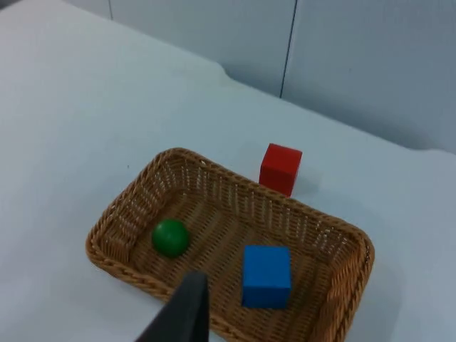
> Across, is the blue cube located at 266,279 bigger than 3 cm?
yes
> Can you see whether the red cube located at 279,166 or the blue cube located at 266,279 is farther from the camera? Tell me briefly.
It would be the red cube.
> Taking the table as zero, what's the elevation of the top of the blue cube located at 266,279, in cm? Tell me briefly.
Its top is 6.5 cm up.
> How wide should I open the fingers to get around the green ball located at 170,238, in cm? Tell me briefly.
Approximately 4.5 cm.
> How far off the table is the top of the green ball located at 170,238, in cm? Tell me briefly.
It reaches 4.2 cm.
